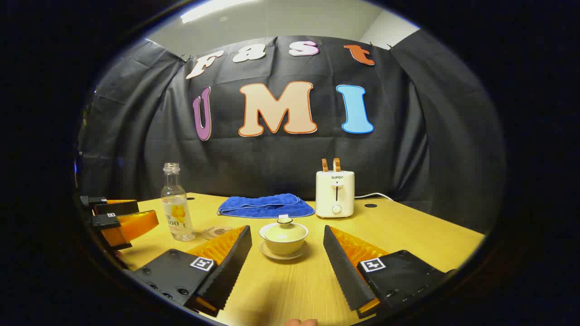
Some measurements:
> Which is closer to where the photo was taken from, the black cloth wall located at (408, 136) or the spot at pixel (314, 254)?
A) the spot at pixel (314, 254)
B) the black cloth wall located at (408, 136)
A) the spot at pixel (314, 254)
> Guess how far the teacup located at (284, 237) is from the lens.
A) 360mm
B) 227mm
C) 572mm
B) 227mm
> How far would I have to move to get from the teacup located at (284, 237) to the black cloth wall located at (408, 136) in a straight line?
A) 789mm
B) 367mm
A) 789mm
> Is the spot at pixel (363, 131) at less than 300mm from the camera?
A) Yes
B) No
B) No
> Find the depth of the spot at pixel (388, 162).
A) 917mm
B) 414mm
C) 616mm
C) 616mm
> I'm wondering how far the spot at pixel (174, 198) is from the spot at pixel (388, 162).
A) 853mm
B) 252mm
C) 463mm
A) 853mm
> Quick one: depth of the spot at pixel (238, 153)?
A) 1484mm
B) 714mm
B) 714mm
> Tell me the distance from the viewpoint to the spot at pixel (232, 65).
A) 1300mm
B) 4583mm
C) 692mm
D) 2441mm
C) 692mm
